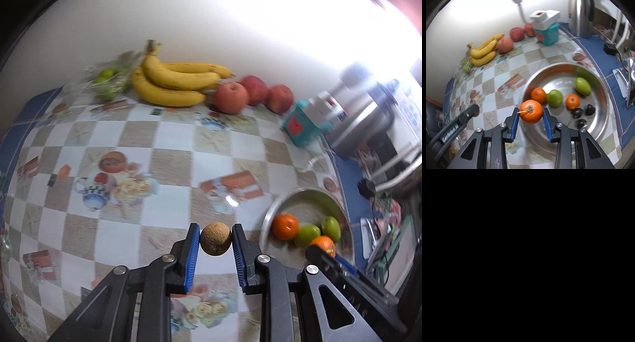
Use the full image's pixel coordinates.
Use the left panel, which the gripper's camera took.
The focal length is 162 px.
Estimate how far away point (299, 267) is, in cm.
21.3
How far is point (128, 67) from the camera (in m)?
0.28
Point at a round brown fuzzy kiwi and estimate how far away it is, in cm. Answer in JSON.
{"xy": [215, 242], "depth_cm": 11.0}
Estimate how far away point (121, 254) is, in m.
0.17
